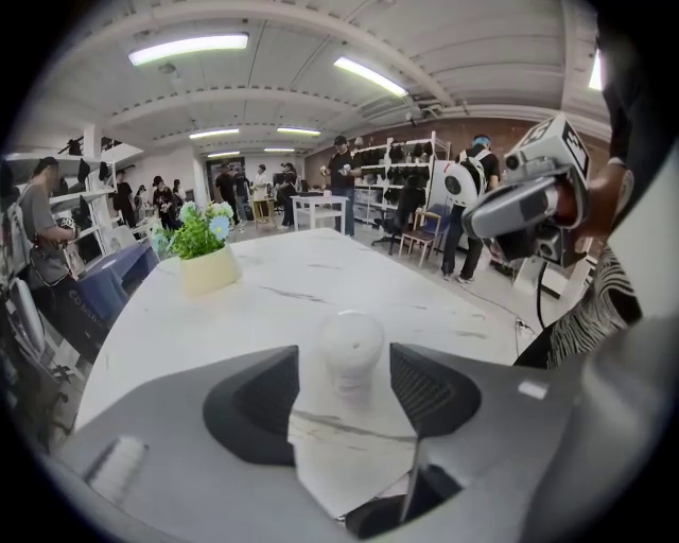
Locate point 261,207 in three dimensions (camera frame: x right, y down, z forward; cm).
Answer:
(-204.4, -159.0, 370.3)

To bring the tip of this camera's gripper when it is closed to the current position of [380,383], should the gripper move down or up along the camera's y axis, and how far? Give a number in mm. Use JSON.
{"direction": "down", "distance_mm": 72}

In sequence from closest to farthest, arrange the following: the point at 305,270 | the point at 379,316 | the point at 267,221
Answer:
the point at 379,316 → the point at 305,270 → the point at 267,221

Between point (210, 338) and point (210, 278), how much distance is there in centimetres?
14.1

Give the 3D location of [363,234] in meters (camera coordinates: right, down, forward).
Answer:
(0.466, -0.724, 3.303)

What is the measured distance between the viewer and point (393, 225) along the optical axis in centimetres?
228.3

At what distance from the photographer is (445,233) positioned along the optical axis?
2.302 meters

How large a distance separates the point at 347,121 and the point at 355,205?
7.658ft

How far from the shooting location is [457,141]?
81.73 inches

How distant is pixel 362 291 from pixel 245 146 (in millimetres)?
7051

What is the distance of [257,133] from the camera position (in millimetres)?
3690

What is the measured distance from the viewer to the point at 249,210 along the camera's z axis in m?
4.365

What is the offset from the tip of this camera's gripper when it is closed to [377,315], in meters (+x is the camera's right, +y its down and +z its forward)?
(0.050, 0.021, 0.137)

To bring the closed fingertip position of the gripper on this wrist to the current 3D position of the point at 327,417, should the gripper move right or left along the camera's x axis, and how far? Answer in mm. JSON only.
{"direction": "left", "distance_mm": 21}

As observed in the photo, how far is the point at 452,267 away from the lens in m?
1.752

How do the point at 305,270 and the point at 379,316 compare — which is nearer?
the point at 379,316

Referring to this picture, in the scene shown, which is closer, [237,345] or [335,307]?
[237,345]

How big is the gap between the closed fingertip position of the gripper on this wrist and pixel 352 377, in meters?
0.036

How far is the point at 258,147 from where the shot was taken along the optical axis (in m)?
4.646

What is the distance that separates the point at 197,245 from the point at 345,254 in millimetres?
363

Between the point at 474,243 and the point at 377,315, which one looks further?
the point at 474,243

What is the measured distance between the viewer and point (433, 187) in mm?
2316

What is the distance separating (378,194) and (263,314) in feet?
12.275

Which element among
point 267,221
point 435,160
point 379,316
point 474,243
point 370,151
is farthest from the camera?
point 267,221

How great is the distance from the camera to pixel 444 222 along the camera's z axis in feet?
7.215

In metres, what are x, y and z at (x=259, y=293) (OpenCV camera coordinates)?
(-0.158, 0.047, 0.287)

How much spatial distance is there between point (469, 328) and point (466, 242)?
299.8cm
